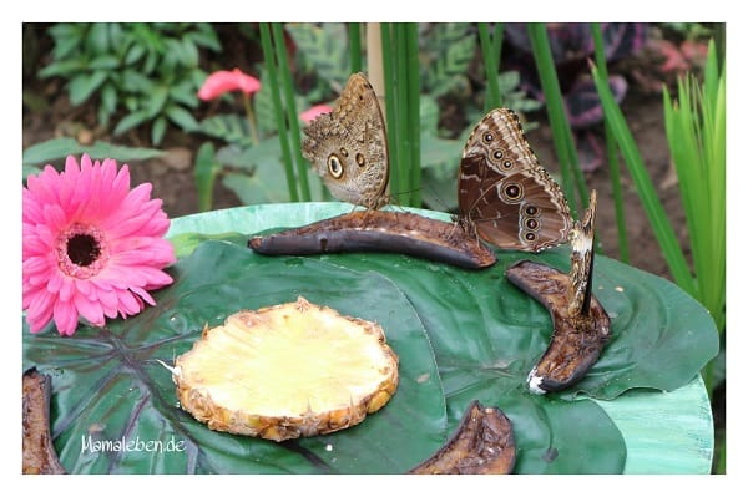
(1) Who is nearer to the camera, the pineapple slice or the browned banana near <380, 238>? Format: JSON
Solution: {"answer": "pineapple slice"}
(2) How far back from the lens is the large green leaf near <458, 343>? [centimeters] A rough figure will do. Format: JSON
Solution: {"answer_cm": 86}
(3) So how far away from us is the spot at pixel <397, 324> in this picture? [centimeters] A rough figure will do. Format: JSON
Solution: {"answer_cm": 87}
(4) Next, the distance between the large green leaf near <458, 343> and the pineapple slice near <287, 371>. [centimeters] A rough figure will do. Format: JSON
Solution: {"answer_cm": 10}
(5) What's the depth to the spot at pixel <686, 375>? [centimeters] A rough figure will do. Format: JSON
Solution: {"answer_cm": 83}
